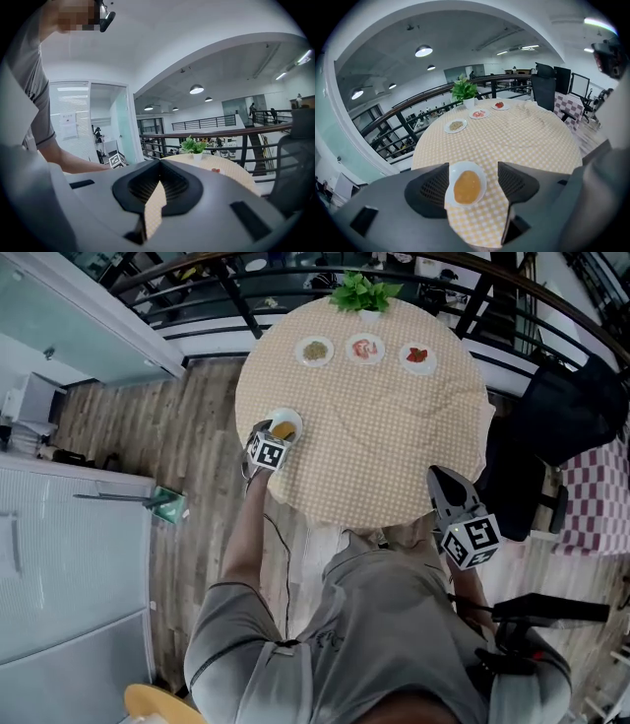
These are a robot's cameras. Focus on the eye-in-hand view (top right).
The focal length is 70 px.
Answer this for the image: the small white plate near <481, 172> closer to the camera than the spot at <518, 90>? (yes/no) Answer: Yes
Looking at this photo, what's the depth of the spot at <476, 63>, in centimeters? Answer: Approximately 551.6 centimeters.
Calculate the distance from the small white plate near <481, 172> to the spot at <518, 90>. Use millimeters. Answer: ~4191 millimeters
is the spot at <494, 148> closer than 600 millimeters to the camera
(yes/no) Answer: Yes
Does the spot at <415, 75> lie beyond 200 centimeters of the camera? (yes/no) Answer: Yes
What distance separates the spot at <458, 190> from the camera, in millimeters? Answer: Depth: 157 millimeters.
